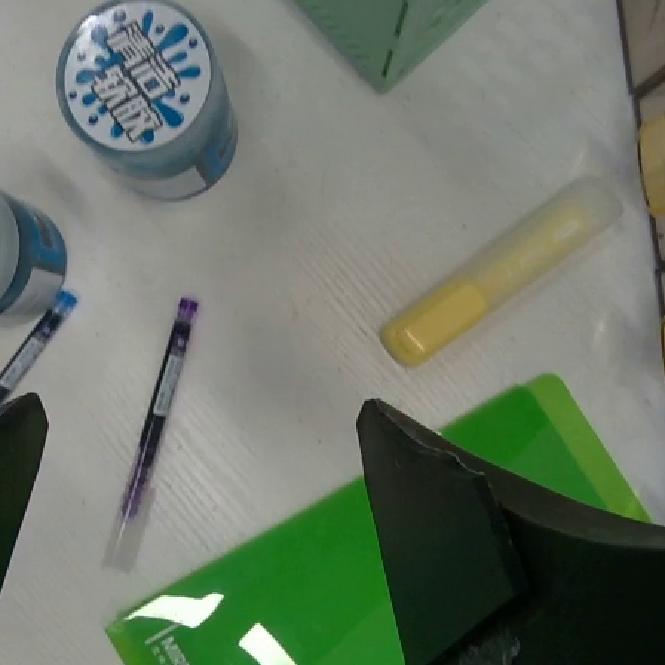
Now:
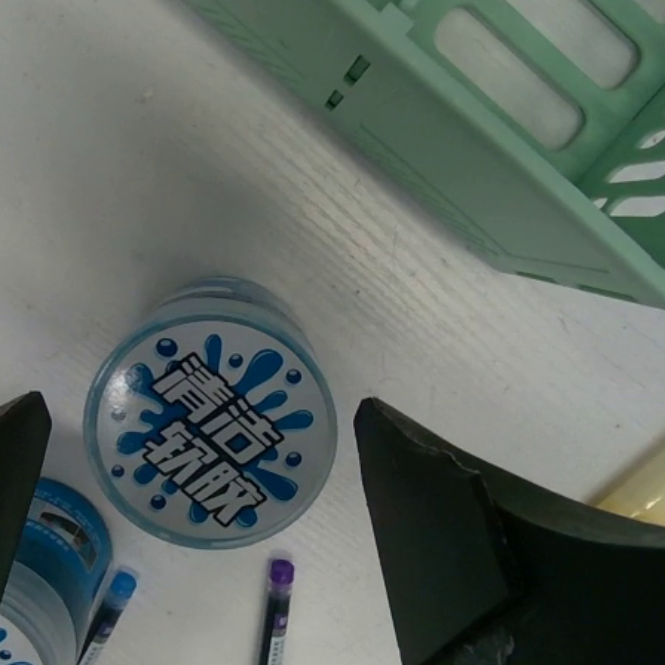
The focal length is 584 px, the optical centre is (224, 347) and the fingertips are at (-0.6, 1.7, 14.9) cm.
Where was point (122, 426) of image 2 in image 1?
[82, 64]
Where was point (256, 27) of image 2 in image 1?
out of view
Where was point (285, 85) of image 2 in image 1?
out of view
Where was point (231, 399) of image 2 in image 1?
[152, 54]
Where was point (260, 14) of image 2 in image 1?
out of view
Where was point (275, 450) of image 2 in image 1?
[174, 91]
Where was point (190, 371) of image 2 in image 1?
[131, 33]
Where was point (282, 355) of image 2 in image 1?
[188, 28]
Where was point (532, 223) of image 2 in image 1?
out of view
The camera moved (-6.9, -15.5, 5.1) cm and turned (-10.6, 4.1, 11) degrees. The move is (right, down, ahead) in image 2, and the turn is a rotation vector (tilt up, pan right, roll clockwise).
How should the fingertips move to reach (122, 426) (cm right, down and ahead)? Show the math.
Same point in image 1: (82, 64)
Lens distortion: small
Corrected for the turn = (82, 64) rotated by (10.6, -4.1, -11) degrees = (-53, -50)
Shift in y = -50 − 426 = -476 px
Pixels from centre = -50 − 347 = -397 px
Depth = (focal length × move down − pixels from centre × move ahead) ÷ shift = (584 × (-15.5) − (-397) × 5.1) ÷ (-476) = (-9052 − (-2024.7)) ÷ (-476) = -7027.3 ÷ (-476) = 14.8 cm
Right of the camera = (x − centre x) × depth ÷ focal length = (122 − 224) × 14.8 ÷ 584 = -2.6 cm
Down from the camera = (y − centre y) × depth ÷ focal length = (426 − 347) × 14.8 ÷ 584 = 2.0 cm
From the fingertips = (right, down, depth) − fingertips = (-2.6, 2.0, 14.8) − (-0.6, 1.7, 14.9) = (-2.0, 0.3, -0.1) cm
If I closed now, would that point be between the fingertips? yes
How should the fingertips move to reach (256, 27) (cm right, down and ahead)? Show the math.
Same point in image 1: out of view, so can't triangulate
Estimated depth ≈ 15.5 cm
Right of the camera = (x − centre x) × depth ÷ focal length = (256 − 224) × 15.5 ÷ 584 = 0.8 cm
Down from the camera = (y − centre y) × depth ÷ focal length = (27 − 347) × 15.5 ÷ 584 = -8.5 cm
From the fingertips = (right, down, depth) − fingertips = (0.8, -8.5, 15.5) − (-0.6, 1.7, 14.9) = (1.4, -10.2, 0.6) cm
If I closed now, would that point be between the fingertips? no
